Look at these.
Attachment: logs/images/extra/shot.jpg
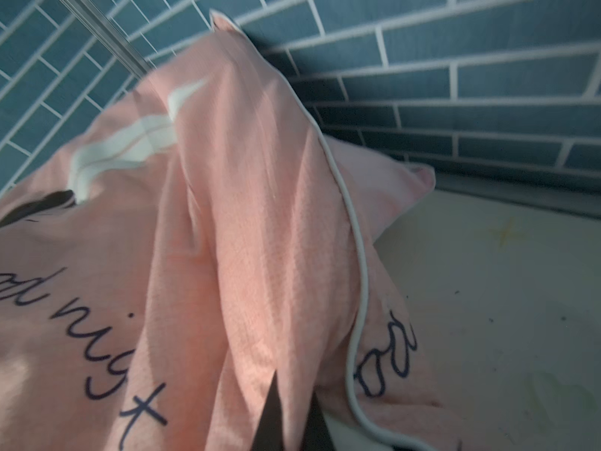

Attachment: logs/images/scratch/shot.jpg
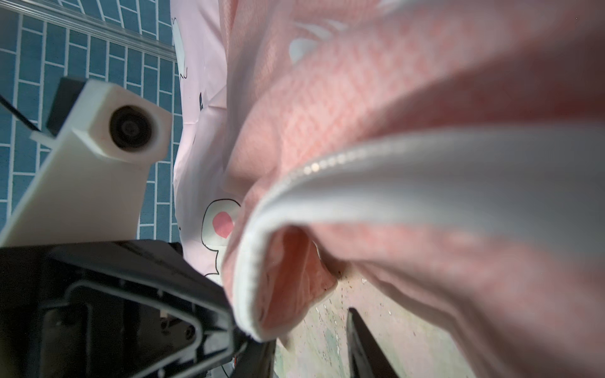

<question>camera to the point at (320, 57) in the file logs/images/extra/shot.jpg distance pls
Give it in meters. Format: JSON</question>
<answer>{"value_m": 0.298}</answer>
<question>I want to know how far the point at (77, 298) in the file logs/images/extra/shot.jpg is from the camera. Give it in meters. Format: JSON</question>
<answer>{"value_m": 0.145}</answer>
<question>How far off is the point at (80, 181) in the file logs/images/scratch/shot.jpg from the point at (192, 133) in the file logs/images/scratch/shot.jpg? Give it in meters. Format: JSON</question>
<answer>{"value_m": 0.314}</answer>
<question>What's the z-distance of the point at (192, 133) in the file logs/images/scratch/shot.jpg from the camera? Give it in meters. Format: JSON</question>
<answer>{"value_m": 0.378}</answer>
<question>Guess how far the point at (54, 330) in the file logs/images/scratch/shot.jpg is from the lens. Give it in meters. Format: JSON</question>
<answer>{"value_m": 0.075}</answer>
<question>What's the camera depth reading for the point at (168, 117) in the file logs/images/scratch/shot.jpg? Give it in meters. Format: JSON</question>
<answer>{"value_m": 0.112}</answer>
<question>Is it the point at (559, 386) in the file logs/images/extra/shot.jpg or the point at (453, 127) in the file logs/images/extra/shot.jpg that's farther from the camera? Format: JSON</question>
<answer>{"value": "point at (453, 127) in the file logs/images/extra/shot.jpg"}</answer>
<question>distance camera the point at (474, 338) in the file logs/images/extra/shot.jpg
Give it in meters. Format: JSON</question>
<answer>{"value_m": 0.250}</answer>
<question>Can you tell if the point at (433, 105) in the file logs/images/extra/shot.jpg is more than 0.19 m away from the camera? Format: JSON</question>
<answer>{"value": true}</answer>
